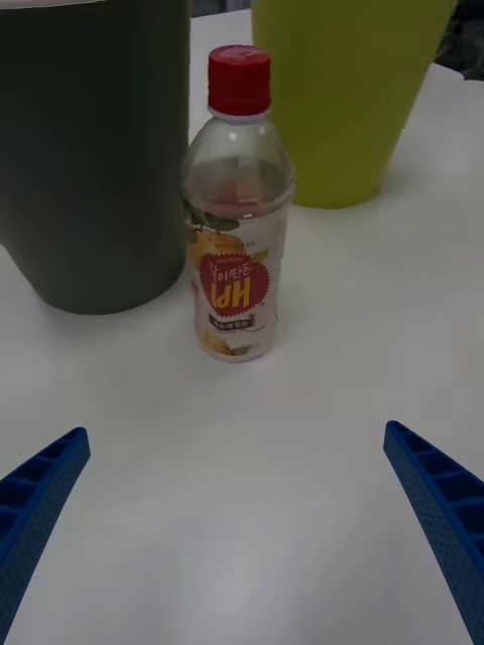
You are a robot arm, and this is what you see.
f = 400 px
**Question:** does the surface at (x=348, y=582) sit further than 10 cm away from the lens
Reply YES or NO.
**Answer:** YES.

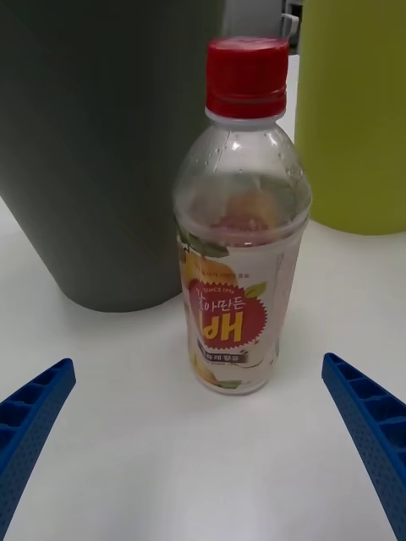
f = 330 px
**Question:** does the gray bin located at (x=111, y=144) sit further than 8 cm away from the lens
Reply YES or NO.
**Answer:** YES.

